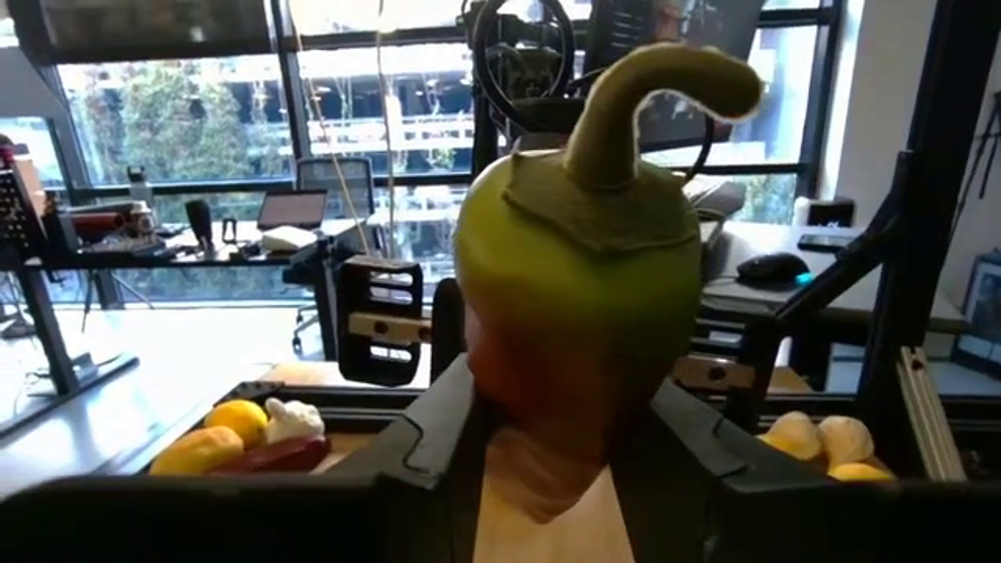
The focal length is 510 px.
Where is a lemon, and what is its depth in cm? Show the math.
Location: (238, 415)
Opposite edges: (215, 407), (264, 433)
Apparent size = √((264 - 215)² + (433 - 407)²) = 55 px
Physical size ≈ 6.1 cm
Depth = focal length × physical size / apparent size = 510 × 6.1 / 55 = 56.6 cm
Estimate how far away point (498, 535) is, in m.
0.421
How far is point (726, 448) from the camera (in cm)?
6.5
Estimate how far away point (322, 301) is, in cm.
221.5
